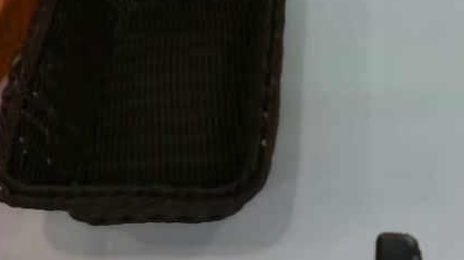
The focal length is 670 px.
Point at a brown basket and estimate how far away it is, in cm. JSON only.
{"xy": [137, 117], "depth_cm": 60.0}
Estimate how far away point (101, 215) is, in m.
0.521
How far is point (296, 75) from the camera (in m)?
0.618
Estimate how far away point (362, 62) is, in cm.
62.1
